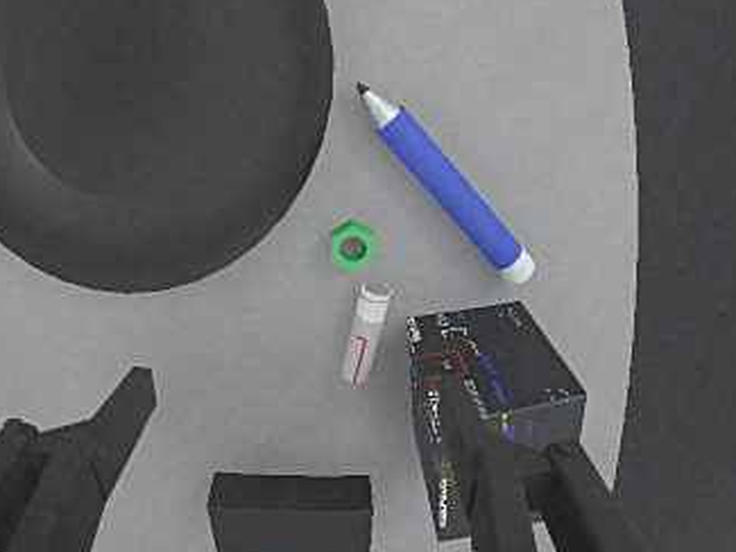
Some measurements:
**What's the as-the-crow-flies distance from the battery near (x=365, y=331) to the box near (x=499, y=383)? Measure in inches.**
2.8

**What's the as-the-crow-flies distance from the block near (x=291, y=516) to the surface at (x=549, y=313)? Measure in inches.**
7.1

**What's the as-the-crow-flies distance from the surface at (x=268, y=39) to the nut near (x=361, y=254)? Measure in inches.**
4.1

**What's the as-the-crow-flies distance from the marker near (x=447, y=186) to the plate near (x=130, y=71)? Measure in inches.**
5.9

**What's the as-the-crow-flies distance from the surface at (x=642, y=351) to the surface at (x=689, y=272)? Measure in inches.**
9.3

